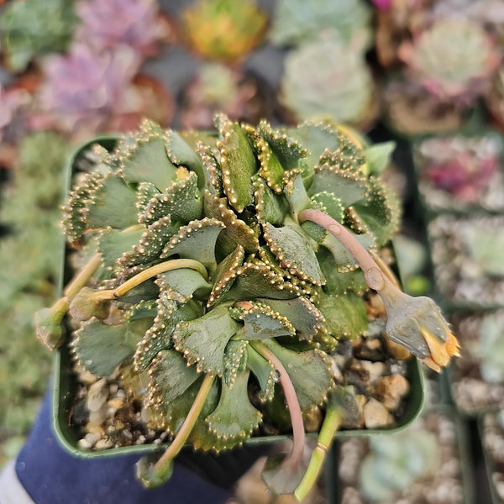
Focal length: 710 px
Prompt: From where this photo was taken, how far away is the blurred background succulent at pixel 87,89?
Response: 296 mm

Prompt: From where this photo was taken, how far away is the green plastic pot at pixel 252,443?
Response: 188 mm

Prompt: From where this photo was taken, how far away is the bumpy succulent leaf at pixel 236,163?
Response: 166 mm

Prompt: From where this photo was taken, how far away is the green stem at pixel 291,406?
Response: 166 mm

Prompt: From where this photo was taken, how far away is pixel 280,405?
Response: 185 mm

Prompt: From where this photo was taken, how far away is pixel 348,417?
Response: 186 mm

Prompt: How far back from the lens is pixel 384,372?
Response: 201 mm

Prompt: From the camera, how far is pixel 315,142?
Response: 189 mm

